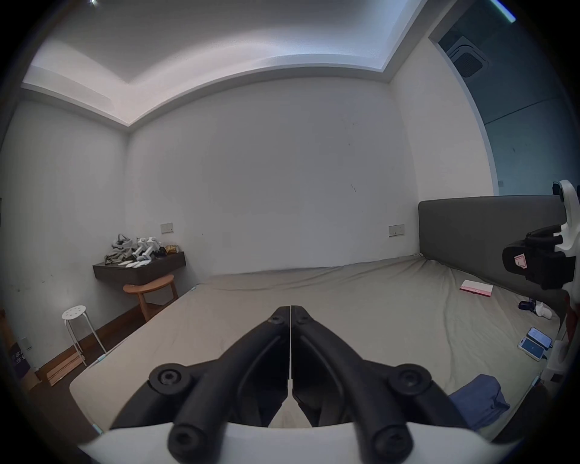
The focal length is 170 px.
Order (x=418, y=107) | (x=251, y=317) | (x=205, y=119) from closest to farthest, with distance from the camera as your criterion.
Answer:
(x=251, y=317) → (x=418, y=107) → (x=205, y=119)

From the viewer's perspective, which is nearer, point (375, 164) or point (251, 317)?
point (251, 317)

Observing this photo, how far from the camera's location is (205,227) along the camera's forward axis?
1.445 meters

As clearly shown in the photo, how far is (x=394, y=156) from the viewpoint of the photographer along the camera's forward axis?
51.34 inches

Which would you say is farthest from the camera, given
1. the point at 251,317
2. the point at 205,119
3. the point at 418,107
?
the point at 205,119

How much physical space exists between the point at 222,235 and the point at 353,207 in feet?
3.813

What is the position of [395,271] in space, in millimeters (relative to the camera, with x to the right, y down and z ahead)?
(772, 285, 1092)

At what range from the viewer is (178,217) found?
4.748ft

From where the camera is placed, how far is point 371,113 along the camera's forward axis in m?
1.268

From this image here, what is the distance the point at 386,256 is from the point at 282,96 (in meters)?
1.785

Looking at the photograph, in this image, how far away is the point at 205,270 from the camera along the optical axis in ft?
4.880

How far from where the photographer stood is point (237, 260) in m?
1.459

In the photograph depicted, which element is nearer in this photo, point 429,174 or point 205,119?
point 429,174

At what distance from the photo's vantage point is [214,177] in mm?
1395

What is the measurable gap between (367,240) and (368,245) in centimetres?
4.9

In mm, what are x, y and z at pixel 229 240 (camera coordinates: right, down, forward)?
(-537, 72, 1446)

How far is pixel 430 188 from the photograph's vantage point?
1139mm

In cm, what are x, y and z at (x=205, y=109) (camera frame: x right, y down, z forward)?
(-87.1, -126.1, 132.3)

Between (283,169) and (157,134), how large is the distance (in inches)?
61.79

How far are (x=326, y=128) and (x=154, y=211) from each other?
74.48 inches

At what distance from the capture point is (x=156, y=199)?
4.708 ft

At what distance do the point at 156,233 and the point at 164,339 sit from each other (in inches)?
53.05

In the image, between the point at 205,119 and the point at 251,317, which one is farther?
the point at 205,119
